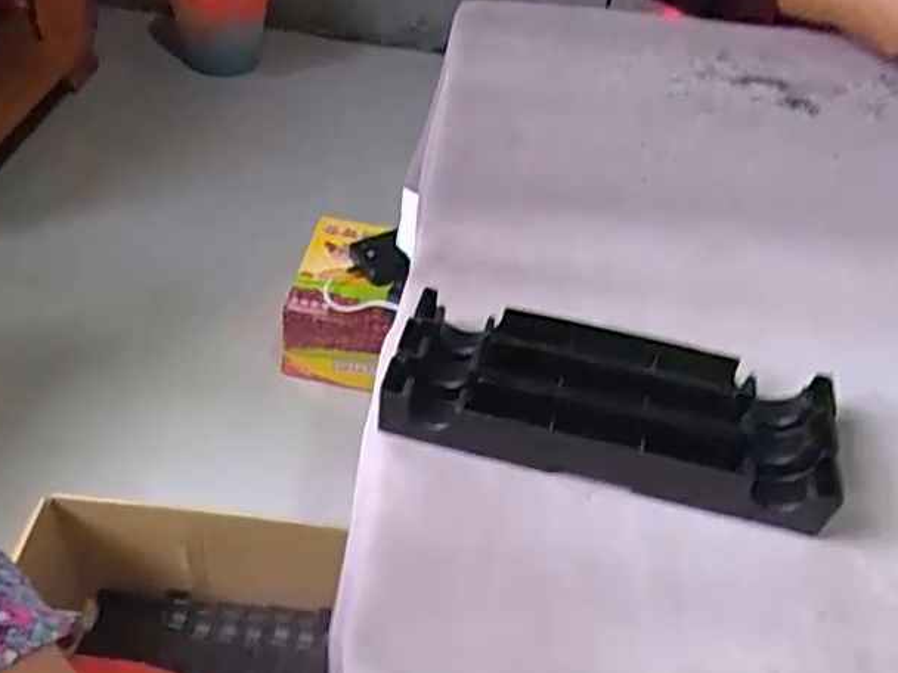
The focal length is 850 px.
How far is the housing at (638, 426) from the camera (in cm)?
39.7
